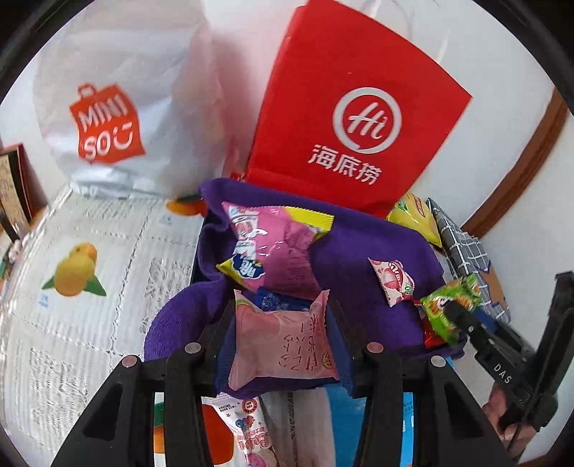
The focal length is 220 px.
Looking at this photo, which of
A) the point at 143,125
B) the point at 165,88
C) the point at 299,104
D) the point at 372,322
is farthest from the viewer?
the point at 372,322

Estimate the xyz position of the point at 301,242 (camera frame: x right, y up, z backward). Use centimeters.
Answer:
(1.6, 0.6, -18.5)

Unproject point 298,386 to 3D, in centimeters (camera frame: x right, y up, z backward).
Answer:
(1.1, -9.6, -13.3)

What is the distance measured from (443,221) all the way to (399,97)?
0.990 ft

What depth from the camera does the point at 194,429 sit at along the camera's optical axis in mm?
40

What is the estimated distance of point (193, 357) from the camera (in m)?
0.068

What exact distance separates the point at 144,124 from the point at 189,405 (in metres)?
0.213

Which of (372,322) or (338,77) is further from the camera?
(372,322)

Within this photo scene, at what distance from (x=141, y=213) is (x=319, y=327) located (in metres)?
0.224

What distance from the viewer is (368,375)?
0.066 meters

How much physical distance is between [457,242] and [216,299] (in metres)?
0.441

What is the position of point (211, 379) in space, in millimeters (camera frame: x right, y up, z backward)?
(-24, -44, -63)

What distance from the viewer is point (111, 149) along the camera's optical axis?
0.156 meters

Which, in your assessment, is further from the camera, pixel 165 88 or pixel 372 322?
pixel 372 322

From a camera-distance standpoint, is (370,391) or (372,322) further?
(372,322)

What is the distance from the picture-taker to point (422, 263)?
0.986ft

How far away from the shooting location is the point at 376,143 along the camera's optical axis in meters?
0.225

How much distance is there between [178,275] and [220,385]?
14.5cm

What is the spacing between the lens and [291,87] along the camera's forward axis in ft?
0.579

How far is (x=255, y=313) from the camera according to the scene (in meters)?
0.115

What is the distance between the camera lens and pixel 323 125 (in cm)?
21.2

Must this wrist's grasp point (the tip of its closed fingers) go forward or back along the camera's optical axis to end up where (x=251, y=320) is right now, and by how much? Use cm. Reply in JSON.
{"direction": "back", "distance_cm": 2.0}

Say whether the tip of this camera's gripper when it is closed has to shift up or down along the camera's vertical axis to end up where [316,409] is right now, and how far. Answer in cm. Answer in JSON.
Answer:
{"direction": "down", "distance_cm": 7.2}

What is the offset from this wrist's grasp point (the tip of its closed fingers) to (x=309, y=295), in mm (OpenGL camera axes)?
(24, -6, -60)

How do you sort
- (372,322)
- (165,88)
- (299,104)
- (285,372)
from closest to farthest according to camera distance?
1. (285,372)
2. (165,88)
3. (299,104)
4. (372,322)

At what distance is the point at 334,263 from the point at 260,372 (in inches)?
6.97

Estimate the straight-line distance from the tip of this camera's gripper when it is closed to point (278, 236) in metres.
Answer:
0.059
